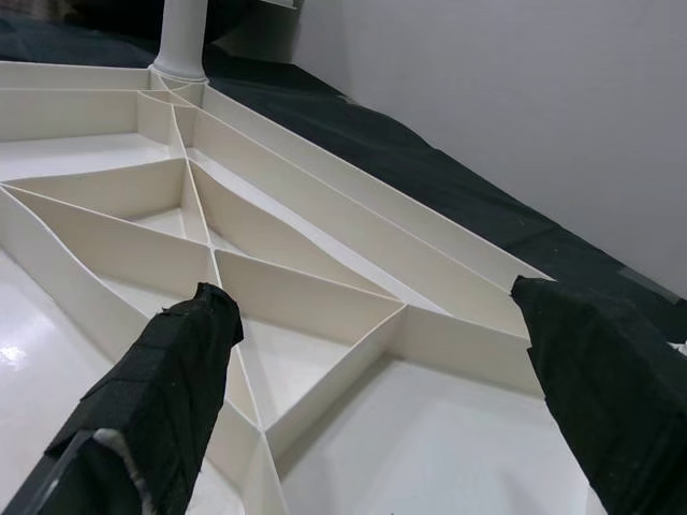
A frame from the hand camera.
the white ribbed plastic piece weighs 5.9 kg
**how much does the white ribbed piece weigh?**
the white ribbed piece weighs 5.9 kg.

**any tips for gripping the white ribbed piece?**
pinch one of the thin ribs gently

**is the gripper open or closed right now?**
it's open

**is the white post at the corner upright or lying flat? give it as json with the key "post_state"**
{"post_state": "upright"}

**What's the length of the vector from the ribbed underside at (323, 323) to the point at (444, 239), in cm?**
12.7 cm

